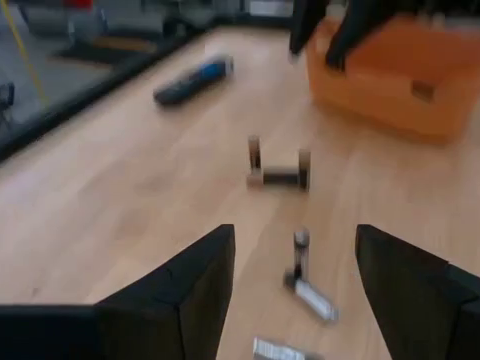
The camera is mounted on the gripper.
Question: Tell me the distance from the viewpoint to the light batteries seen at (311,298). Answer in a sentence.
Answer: The depth is 21.8 centimetres.

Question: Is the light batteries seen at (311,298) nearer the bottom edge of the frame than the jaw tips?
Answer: Yes.

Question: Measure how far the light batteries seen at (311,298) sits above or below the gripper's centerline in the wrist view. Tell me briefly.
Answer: Roughly 9.2 centimetres down.

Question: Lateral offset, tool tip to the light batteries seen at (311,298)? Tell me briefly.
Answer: About 1.7 centimetres to the right, I think.

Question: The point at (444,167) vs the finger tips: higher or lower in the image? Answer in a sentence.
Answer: In the image, the point at (444,167) appears higher than the finger tips.

